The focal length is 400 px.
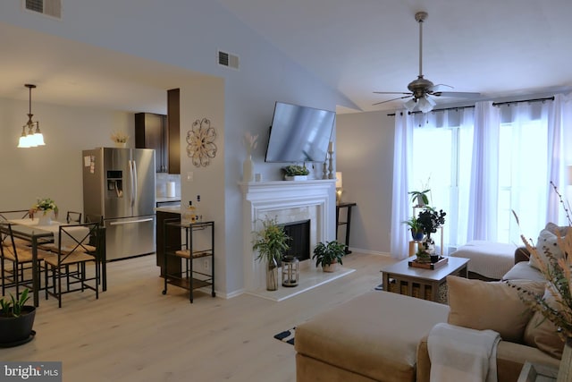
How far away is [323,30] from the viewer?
4.46m

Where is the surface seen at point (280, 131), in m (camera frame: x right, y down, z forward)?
(-0.07, -0.74, 5.00)

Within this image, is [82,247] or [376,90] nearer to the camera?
[82,247]

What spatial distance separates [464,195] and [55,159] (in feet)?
20.9

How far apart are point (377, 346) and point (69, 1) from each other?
3.39m

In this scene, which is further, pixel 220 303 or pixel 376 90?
pixel 376 90

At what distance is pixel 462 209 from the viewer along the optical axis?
19.9 ft

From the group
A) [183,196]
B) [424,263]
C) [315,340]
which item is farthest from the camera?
[183,196]

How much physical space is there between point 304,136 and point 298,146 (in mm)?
153

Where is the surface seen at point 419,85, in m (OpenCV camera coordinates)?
(1.17, -0.92, 3.51)

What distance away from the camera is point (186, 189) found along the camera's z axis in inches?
196

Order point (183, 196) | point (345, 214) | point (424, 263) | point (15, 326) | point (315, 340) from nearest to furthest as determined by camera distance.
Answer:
point (315, 340) < point (15, 326) < point (424, 263) < point (183, 196) < point (345, 214)

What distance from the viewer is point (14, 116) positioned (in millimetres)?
5863

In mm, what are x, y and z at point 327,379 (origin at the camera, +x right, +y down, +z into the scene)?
(240, 1087, 2312)

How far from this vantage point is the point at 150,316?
13.2 feet

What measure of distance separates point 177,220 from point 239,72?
200 cm

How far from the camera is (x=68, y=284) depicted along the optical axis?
4660 millimetres

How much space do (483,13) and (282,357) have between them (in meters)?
3.54

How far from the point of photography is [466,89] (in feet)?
18.4

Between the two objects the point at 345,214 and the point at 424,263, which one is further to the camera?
the point at 345,214

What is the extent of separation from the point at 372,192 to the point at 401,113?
144 centimetres

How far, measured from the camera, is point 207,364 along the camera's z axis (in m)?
3.01

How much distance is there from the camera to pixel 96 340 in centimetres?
344
